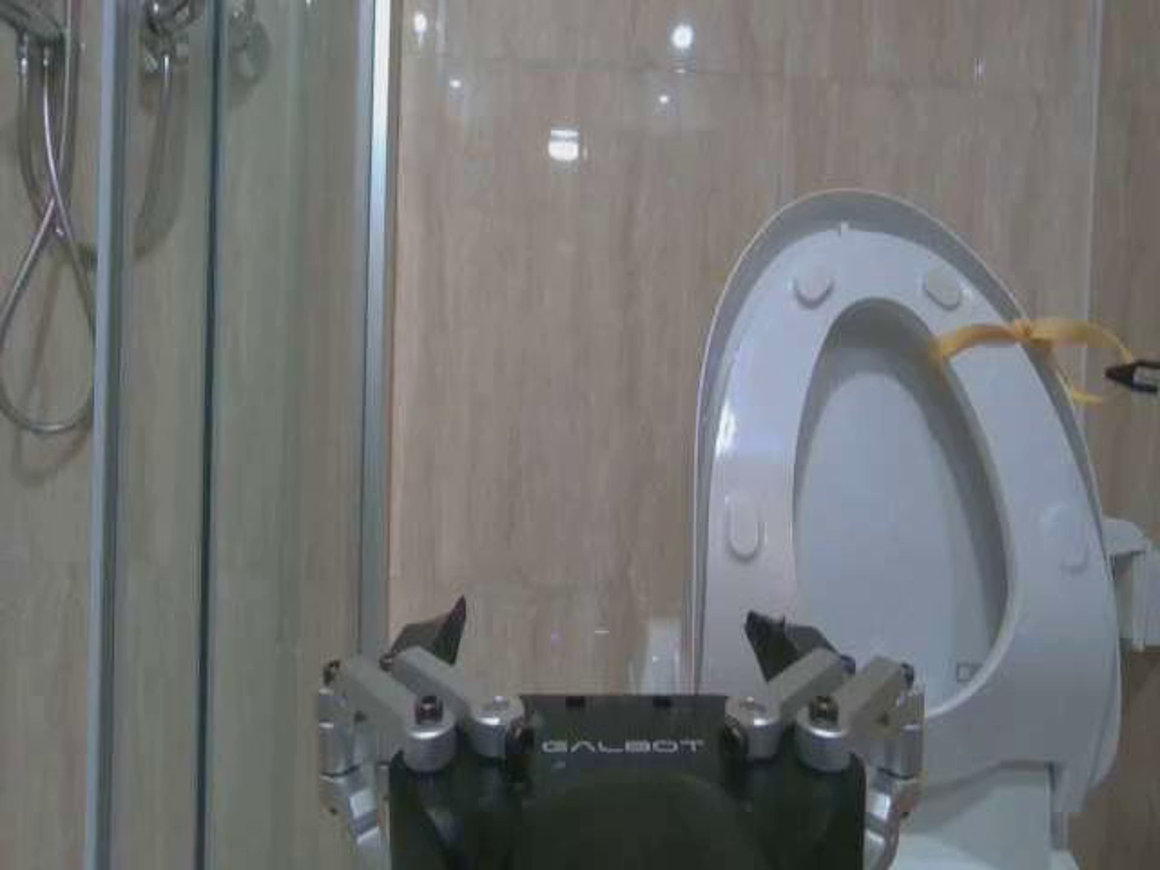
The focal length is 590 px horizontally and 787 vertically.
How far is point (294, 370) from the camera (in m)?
0.665
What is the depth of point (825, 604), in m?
0.591
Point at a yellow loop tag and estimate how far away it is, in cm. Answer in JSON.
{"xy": [1044, 334], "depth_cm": 56.6}
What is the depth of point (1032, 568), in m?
0.519
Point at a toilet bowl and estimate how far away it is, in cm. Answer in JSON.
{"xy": [896, 499], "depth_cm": 60.5}
